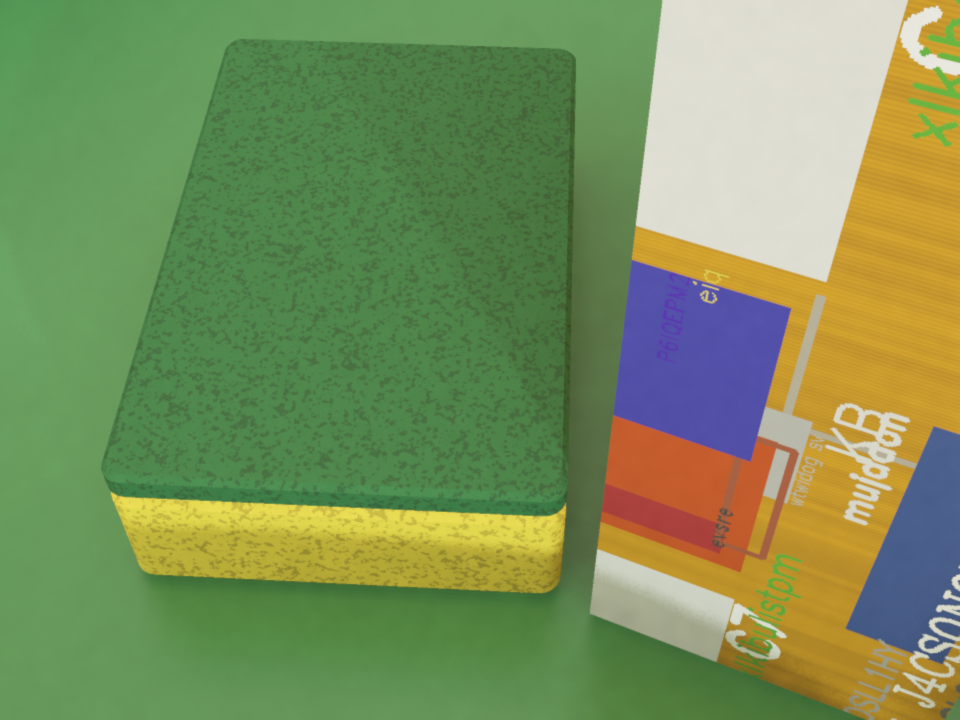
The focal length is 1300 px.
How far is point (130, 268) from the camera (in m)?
0.274
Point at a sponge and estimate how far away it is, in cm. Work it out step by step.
Position in the image: (361, 325)
Edge pixels: (148, 308), (570, 321)
Size in the image = sqrt((570 - 148)^2 + (321 - 308)^2) = 422 px
Real size: about 7.3 cm
Distance = focal length * real size / size in the image = 1300 * 7.3 / 422 = 22.5 cm
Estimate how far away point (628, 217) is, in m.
0.282
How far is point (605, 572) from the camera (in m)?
0.208
